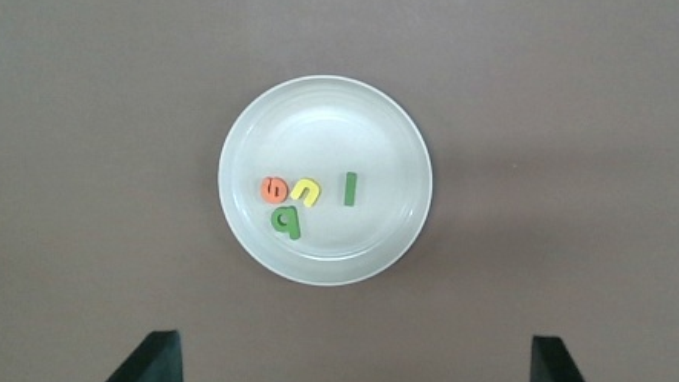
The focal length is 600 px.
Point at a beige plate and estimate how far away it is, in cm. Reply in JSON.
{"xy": [327, 181], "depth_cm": 56.6}
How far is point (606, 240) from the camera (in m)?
0.571
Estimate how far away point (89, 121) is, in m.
0.566
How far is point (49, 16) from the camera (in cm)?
55.4
